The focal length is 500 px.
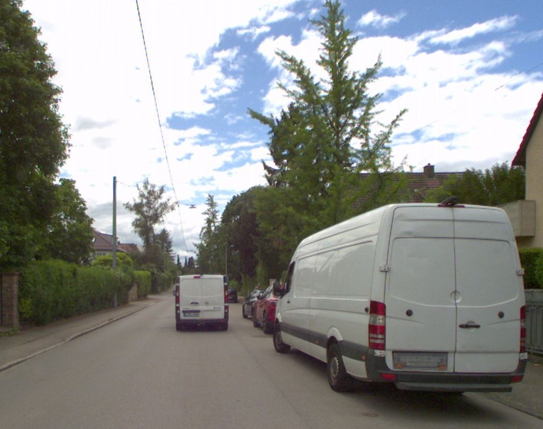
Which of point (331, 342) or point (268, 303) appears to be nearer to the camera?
point (331, 342)

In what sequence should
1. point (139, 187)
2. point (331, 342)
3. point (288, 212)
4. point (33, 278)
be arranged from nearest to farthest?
point (331, 342) < point (33, 278) < point (288, 212) < point (139, 187)

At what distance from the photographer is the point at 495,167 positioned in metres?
36.2

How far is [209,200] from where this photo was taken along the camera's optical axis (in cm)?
5778

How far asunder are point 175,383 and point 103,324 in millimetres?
13506

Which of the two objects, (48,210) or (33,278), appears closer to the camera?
(33,278)

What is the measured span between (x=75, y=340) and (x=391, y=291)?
11.0 meters

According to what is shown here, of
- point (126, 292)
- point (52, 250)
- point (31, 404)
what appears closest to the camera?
point (31, 404)

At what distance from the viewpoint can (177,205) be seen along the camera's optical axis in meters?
75.6

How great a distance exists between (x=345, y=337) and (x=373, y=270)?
1.23 m

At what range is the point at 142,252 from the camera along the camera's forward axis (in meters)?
74.0

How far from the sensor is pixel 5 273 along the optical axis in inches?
575

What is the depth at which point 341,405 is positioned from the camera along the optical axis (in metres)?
6.44

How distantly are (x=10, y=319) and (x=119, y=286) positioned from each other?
2001cm

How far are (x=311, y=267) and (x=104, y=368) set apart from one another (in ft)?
14.1

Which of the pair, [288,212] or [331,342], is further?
[288,212]

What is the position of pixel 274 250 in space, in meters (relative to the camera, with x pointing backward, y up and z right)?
(-41.96, -2.99, -0.19)

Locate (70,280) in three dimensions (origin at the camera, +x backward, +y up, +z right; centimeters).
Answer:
(-2036, -274, -878)

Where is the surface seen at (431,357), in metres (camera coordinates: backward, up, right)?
(-6.25, -1.72, 1.86)

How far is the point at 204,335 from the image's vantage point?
14.9 metres

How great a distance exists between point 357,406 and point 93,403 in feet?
11.4

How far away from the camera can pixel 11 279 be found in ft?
48.1

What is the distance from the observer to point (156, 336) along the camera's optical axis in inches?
576
